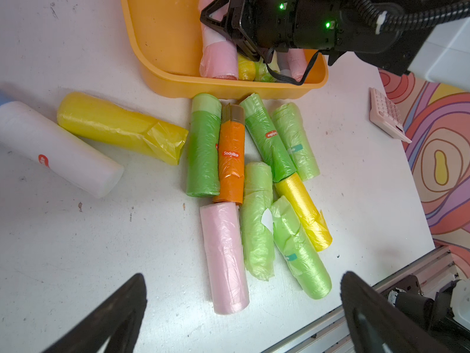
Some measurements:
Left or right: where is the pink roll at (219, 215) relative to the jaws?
left
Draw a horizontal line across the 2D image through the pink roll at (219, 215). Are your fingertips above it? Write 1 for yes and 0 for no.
0
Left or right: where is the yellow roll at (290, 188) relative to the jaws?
right
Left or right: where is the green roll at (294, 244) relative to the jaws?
right
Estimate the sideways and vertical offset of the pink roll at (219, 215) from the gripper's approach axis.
0.028 m to the left, then 0.077 m down
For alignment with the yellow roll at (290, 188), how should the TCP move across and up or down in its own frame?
0.083 m to the right, then 0.083 m down
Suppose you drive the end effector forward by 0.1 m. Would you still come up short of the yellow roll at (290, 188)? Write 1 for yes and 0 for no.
1
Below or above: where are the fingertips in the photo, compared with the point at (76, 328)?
above
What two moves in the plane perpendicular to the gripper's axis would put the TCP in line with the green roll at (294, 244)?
0.082 m to the right, then 0.140 m down
